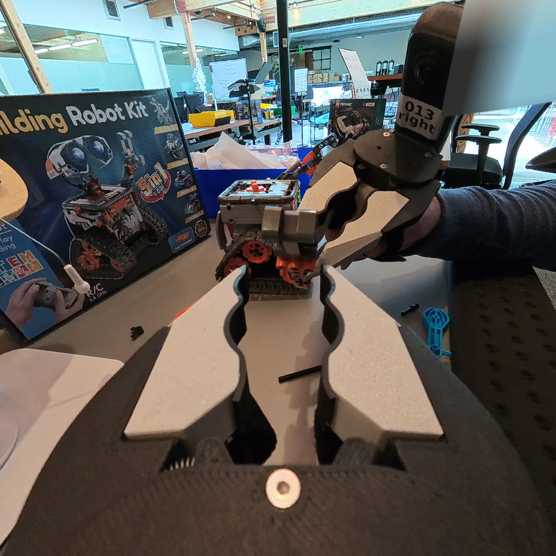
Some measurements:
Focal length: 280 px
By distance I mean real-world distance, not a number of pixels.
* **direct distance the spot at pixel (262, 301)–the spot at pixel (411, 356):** 28.3 cm
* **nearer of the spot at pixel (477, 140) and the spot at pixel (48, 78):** The spot at pixel (477, 140)
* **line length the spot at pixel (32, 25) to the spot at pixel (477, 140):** 725.9 cm
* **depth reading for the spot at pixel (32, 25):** 515.8 cm
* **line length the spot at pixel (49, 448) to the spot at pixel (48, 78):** 735.3 cm
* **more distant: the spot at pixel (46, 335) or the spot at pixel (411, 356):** The spot at pixel (46, 335)
